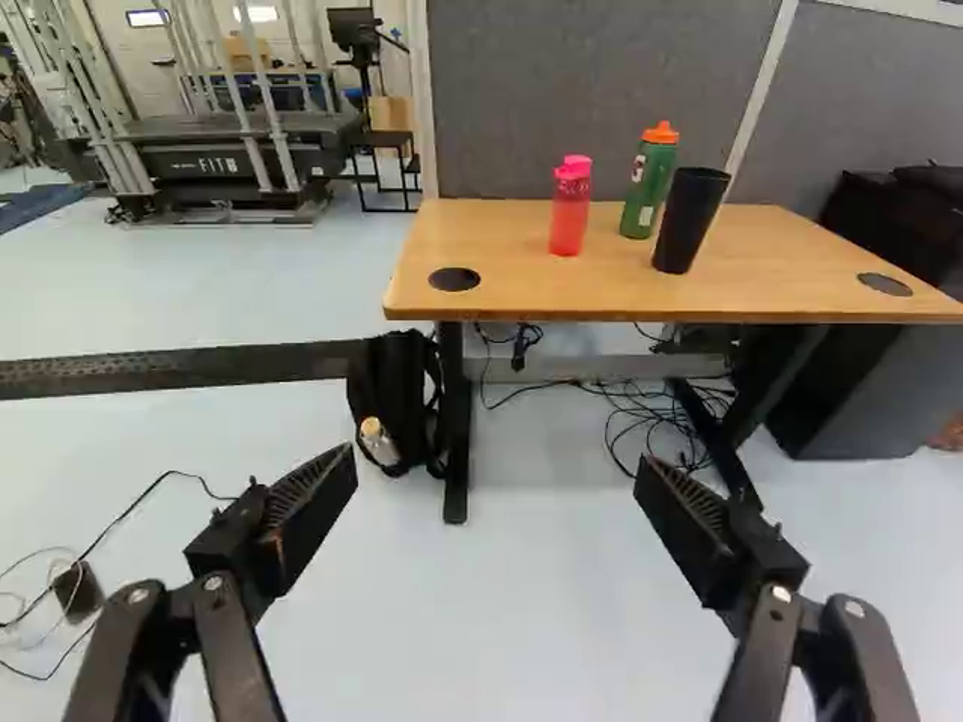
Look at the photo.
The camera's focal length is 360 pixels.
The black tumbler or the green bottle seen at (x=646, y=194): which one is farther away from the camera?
green bottle
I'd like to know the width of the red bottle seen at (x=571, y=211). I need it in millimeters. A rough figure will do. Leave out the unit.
69
